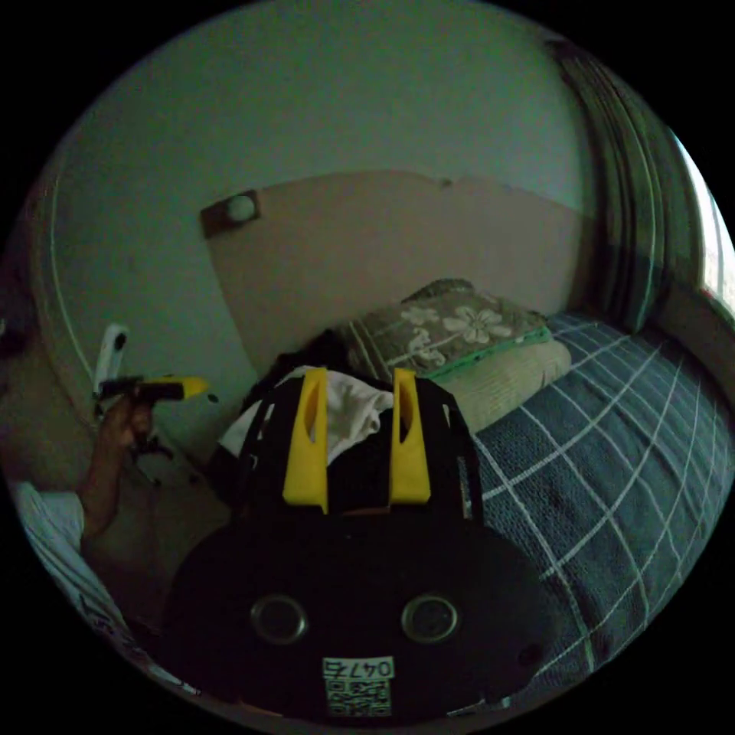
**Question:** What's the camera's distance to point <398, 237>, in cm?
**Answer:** That's 64.3cm.

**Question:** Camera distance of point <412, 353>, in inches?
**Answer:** Approximately 19.4in.

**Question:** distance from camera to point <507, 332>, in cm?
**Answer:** That's 47.5cm.

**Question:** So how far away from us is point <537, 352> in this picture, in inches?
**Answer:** Its depth is about 17.8in.

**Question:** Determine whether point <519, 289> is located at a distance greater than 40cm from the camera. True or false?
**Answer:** True

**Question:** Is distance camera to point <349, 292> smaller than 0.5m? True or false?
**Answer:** False

